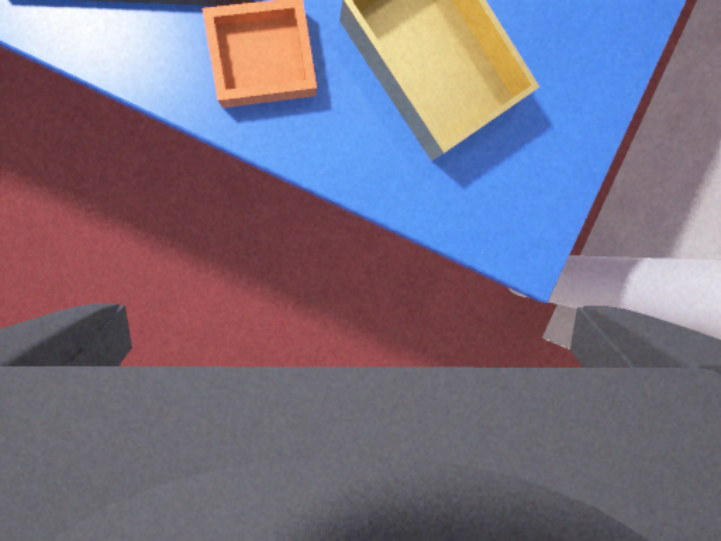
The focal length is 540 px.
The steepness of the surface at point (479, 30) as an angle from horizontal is 88 degrees.
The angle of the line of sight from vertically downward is 7 degrees.
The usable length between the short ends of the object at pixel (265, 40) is 67 millimeters.
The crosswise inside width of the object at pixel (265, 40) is 59 millimeters.
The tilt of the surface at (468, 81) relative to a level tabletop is 0 degrees.
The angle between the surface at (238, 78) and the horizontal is 0 degrees.
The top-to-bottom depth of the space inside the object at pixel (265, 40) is 17 millimeters.
